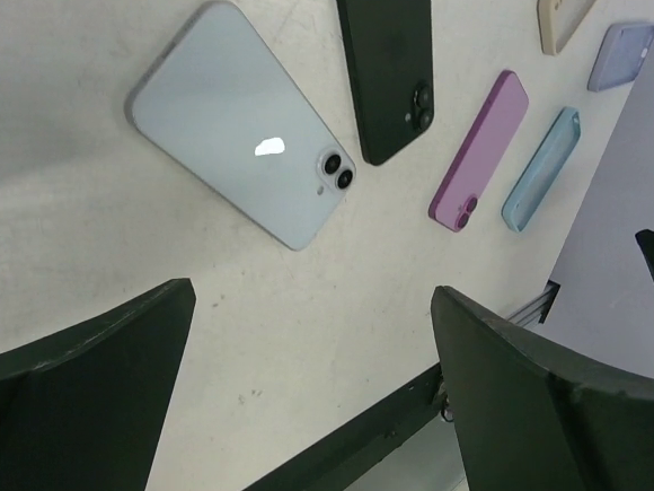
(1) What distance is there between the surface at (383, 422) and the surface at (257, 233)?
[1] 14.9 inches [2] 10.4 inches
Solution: 1
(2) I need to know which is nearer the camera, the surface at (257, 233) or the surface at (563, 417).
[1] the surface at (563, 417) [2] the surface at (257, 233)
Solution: 1
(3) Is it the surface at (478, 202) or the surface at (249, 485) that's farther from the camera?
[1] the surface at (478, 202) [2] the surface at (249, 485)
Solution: 1
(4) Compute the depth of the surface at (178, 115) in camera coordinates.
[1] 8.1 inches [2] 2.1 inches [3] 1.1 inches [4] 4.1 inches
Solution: 1
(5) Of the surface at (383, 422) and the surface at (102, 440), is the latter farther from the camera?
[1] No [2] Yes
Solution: 1
